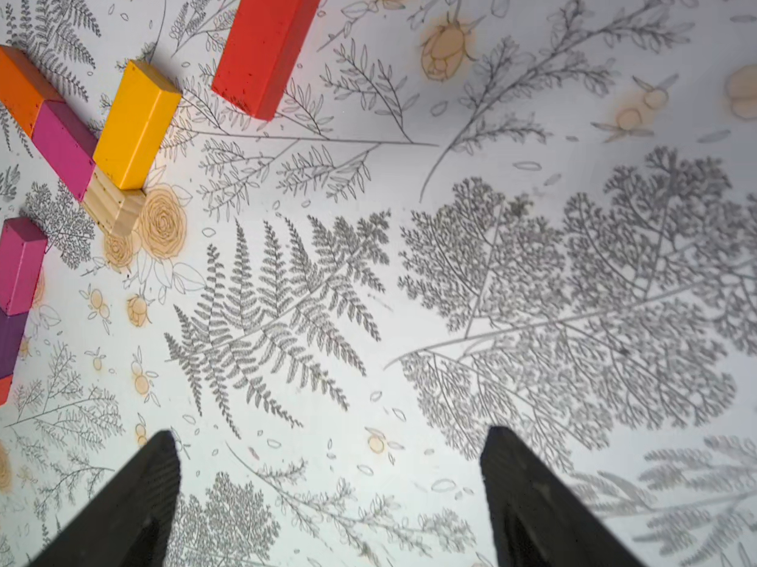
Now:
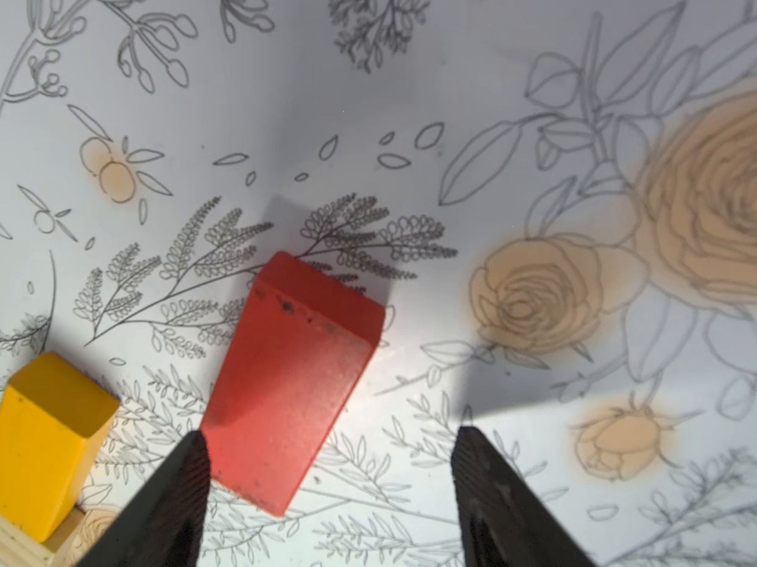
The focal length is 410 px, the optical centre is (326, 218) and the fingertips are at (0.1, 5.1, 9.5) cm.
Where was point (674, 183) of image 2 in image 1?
out of view
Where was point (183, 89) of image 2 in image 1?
out of view
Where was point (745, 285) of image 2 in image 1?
out of view
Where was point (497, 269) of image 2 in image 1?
out of view
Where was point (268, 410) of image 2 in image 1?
[254, 35]
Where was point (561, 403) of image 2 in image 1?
[412, 30]
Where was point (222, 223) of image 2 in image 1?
out of view
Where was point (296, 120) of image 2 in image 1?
out of view
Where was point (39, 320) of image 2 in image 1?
[150, 45]
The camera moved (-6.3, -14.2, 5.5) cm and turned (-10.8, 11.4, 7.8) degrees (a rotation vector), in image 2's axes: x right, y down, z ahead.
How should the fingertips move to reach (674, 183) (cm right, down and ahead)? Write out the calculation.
Same point in image 1: out of view, so can't triangulate
Estimated depth: about 7.7 cm
Right of the camera = (x - centre x) * depth / focal length = (674 - 326) * 7.7 / 410 = 6.5 cm
Down from the camera = (y - centre y) * depth / focal length = (183 - 218) * 7.7 / 410 = -0.7 cm
Offset = (right, down, depth) - fingertips = (6.5, -0.7, 7.7) - (0.1, 5.1, 9.5) = (6.4, -5.8, -1.8) cm
Between the fingers? no
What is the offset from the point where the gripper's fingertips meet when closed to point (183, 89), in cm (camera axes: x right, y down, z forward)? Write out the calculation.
Same point in image 1: out of view, so can't triangulate
Estimated depth: about 9.4 cm
Right of the camera: about -3.3 cm
Down from the camera: about -2.8 cm
Offset = (right, down, depth) - fingertips = (-3.3, -2.8, 9.4) - (0.1, 5.1, 9.5) = (-3.4, -7.9, -0.1) cm
Between the fingers? no
